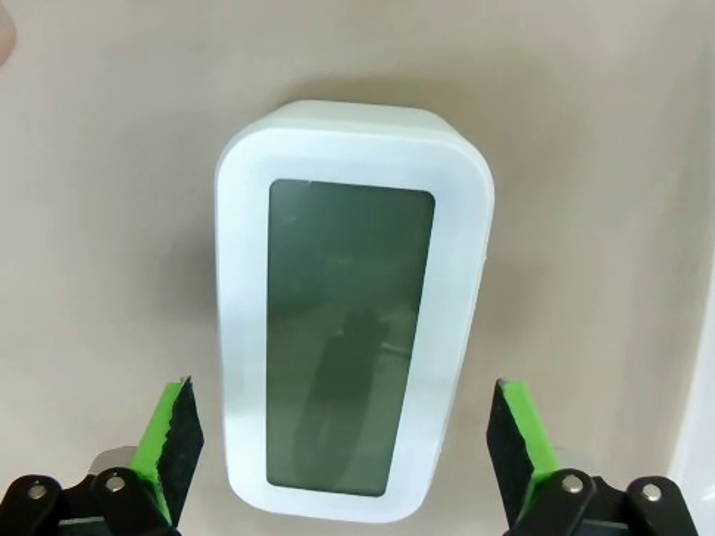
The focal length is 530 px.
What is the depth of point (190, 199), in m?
0.18
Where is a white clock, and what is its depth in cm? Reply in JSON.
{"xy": [353, 208], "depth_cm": 12.7}
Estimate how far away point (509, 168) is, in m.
0.16
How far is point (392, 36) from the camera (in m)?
0.15
